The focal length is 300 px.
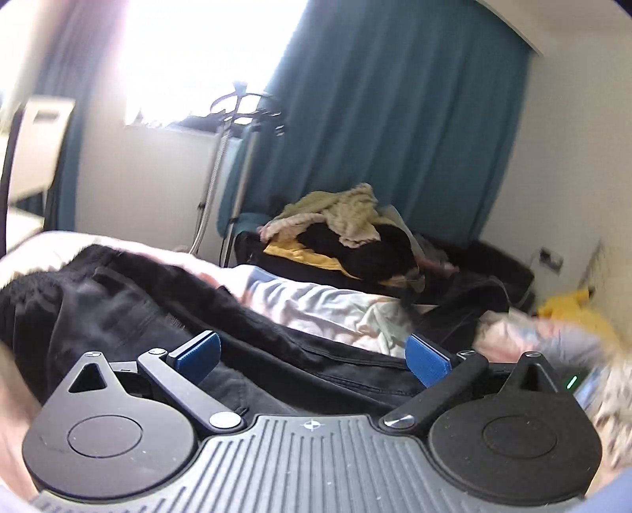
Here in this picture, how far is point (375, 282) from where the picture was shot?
1203 millimetres

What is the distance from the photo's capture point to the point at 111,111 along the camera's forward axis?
119.5 cm

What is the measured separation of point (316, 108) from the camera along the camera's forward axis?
4.421 ft

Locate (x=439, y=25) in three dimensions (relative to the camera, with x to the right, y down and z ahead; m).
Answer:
(0.756, -1.422, 1.199)

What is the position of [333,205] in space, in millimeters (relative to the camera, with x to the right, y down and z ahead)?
(103, -275, 1357)

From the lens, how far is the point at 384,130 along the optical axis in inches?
57.56

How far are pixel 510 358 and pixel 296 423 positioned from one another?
66.9 cm

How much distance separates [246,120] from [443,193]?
4.030 ft

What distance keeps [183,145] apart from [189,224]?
1.416ft

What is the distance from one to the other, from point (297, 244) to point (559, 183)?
1.57m

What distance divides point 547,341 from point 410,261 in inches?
29.38

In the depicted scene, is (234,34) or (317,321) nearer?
(317,321)

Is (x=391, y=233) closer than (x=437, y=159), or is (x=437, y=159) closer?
(x=391, y=233)

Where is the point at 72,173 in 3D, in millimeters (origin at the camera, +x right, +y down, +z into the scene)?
(-1370, -526, 1223)

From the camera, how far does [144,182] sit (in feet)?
4.57

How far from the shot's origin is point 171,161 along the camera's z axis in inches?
54.55

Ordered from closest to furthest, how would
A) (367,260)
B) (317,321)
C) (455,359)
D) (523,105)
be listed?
(455,359)
(317,321)
(367,260)
(523,105)

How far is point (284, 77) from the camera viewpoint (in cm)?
124.7

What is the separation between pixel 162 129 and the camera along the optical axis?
1315mm

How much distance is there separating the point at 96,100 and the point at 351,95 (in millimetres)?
1432

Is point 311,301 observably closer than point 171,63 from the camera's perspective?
Yes

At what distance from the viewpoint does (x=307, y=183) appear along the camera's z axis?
151.1cm

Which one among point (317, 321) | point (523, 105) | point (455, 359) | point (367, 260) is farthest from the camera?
point (523, 105)
